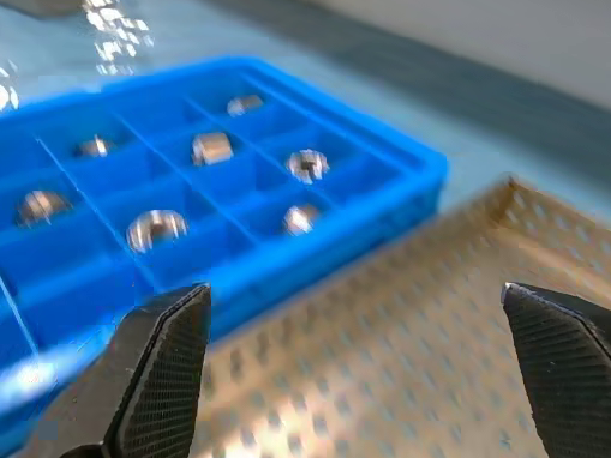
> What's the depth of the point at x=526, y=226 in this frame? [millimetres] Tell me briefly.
The range from the camera to the point at x=526, y=226 is 324 mm.
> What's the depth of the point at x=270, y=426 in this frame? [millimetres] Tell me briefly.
The range from the camera to the point at x=270, y=426 is 207 mm.
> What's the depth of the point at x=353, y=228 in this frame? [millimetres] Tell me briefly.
The range from the camera to the point at x=353, y=228 is 242 mm.
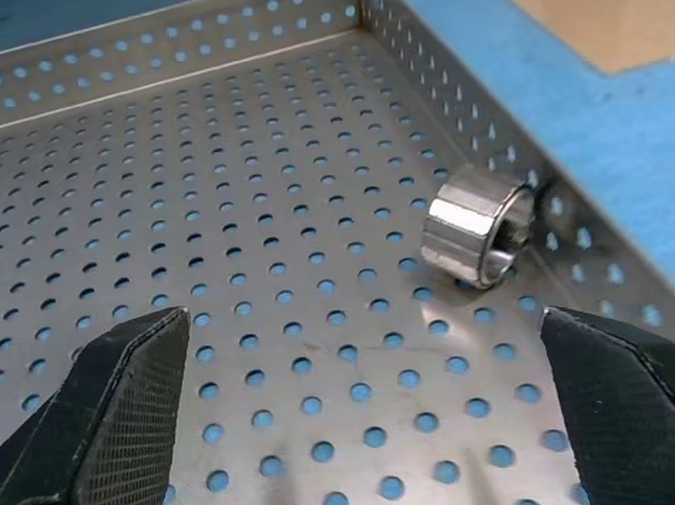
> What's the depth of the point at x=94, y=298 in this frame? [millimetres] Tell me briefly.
The range from the camera to the point at x=94, y=298 is 208 mm.
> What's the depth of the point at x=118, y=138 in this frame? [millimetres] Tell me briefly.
The range from the camera to the point at x=118, y=138 is 293 mm.
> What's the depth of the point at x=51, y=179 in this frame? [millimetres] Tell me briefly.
The range from the camera to the point at x=51, y=179 is 274 mm.
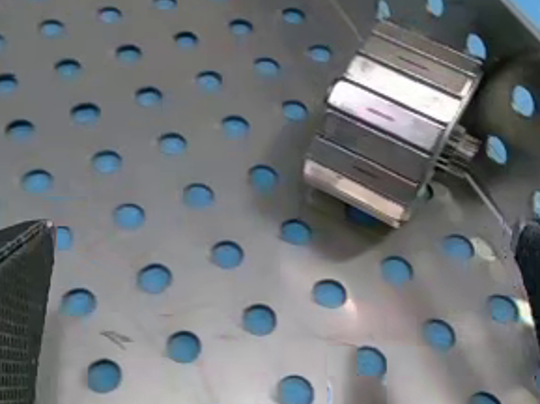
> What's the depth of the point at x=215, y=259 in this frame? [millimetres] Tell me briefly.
The range from the camera to the point at x=215, y=259 is 141 mm.
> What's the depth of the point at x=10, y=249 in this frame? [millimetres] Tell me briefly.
The range from the camera to the point at x=10, y=249 is 86 mm.
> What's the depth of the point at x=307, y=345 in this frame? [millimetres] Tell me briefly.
The range from the camera to the point at x=307, y=345 is 133 mm.
